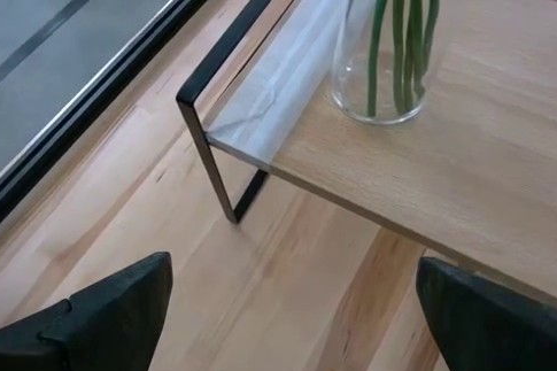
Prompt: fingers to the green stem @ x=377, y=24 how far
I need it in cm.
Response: 13.5

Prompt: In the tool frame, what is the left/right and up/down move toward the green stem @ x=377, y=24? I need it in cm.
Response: right 4.3 and up 7.8

